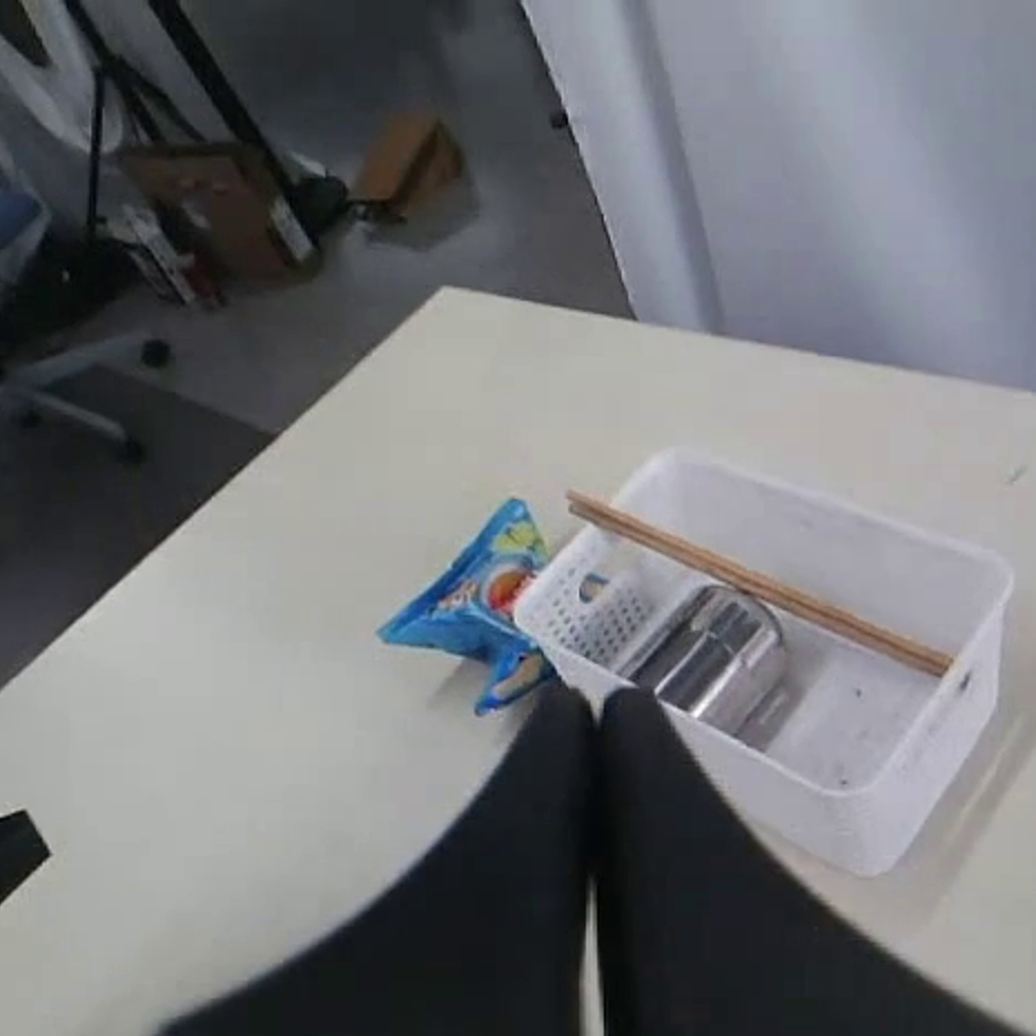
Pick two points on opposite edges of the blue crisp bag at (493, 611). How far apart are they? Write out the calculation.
True size ~ 8.7 cm
Edge pixels: (450, 568), (551, 669)
Apparent size = sqrt((551 - 450)**2 + (669 - 568)**2) = 143 px
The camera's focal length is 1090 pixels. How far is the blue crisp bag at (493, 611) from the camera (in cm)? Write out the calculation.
Distance = focal length * true size / apparent size = 1090 * 8.7 / 143 = 66.3 cm
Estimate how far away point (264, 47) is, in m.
4.443
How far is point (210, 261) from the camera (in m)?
3.148
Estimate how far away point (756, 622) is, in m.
0.561
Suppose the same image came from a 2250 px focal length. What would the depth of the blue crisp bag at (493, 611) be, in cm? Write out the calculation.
Distance = focal length * true size / apparent size = 2250 * 8.7 / 143 = 136.9 cm
